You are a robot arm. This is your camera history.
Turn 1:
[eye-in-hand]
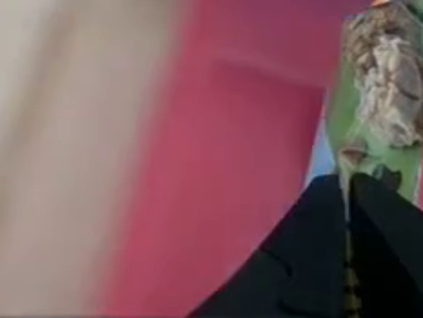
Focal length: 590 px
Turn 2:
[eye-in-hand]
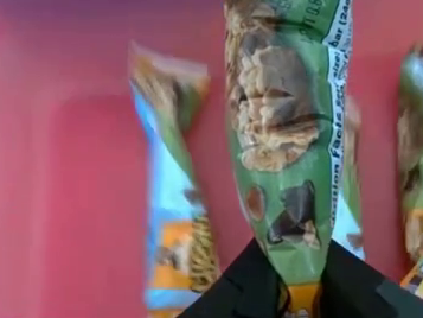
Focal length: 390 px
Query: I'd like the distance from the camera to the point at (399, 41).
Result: Around 230 millimeters.
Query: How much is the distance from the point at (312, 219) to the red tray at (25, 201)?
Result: Around 193 millimeters.
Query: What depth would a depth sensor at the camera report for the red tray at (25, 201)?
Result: Around 224 millimeters.
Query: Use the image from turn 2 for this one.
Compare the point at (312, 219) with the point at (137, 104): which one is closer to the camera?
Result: The point at (312, 219).
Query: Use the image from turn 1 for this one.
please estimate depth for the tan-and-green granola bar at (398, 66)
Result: Around 107 millimeters.
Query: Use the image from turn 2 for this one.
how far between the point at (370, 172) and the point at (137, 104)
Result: Around 130 millimeters.
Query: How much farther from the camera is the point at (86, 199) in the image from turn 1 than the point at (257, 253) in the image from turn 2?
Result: 163 millimeters.
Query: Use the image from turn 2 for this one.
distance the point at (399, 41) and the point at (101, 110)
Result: Around 189 millimeters.
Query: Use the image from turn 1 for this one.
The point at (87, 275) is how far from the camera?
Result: Around 240 millimeters.
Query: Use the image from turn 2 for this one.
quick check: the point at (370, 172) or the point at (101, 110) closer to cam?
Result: The point at (370, 172).
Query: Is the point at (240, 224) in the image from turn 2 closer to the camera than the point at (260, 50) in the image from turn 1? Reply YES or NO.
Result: YES.
